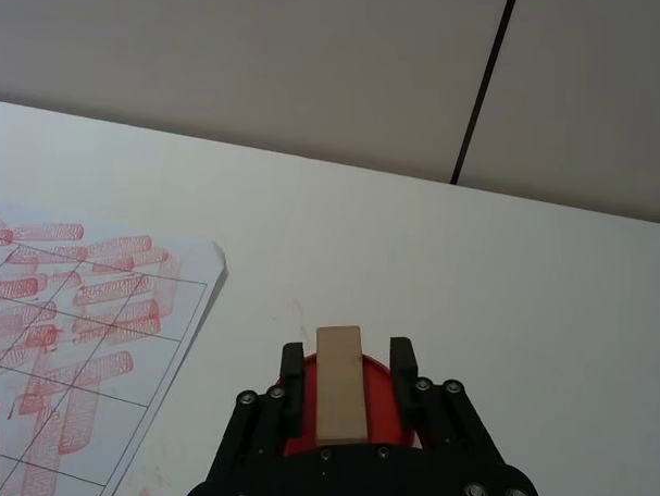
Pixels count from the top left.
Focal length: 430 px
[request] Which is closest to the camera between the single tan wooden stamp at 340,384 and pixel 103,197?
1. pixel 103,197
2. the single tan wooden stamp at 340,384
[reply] 2
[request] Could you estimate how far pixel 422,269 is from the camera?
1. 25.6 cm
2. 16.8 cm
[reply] 1
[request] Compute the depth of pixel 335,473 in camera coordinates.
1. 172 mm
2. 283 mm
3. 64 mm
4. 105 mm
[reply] 4
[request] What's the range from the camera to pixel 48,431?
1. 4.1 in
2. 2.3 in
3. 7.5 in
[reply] 3
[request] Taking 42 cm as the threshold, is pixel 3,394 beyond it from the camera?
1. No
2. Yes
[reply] 1
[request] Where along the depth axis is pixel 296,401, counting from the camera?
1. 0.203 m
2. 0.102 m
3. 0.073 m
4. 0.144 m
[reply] 4
